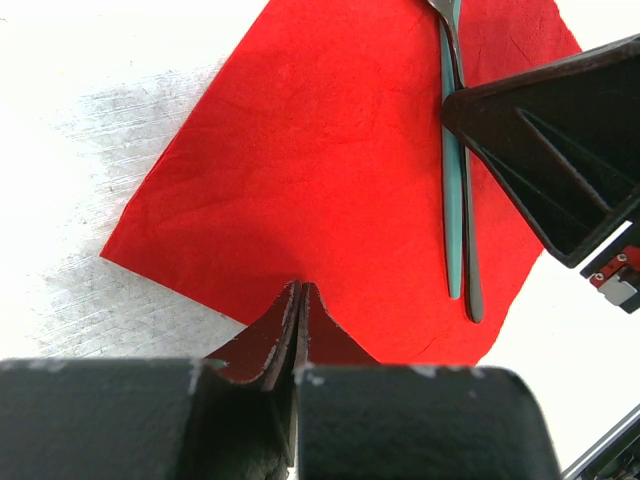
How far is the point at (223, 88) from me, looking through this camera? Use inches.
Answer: approx. 5.0 inches
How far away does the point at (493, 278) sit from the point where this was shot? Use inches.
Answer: approx. 8.6 inches
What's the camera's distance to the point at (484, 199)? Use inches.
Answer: approx. 7.8 inches
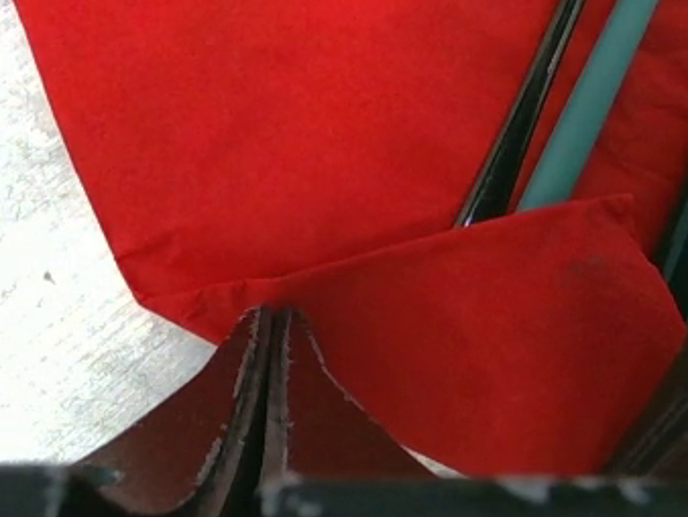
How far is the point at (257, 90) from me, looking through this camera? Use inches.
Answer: approx. 6.0 inches
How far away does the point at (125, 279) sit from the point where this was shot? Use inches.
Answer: approx. 5.9 inches
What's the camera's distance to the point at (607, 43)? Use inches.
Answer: approx. 6.3 inches
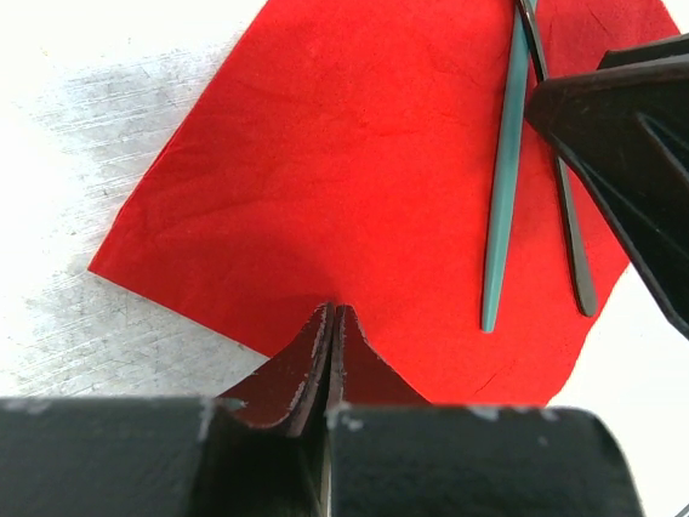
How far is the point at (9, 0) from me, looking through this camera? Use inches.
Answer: approx. 4.1 inches
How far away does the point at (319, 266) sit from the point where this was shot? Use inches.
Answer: approx. 6.0 inches
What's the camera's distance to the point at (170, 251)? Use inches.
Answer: approx. 5.2 inches
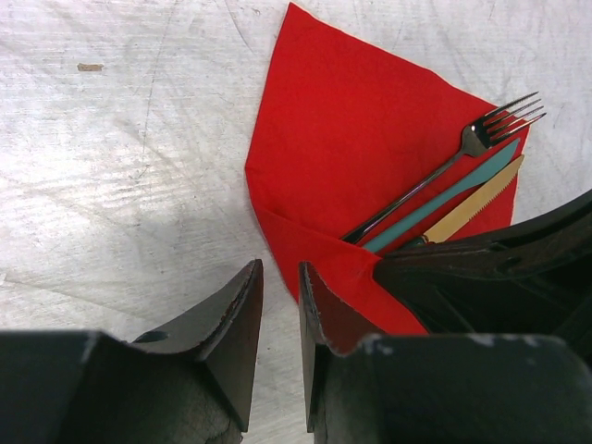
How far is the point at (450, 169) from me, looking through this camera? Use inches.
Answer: approx. 9.7 inches
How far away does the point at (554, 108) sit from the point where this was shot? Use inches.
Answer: approx. 11.2 inches
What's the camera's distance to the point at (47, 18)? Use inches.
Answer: approx. 6.4 inches
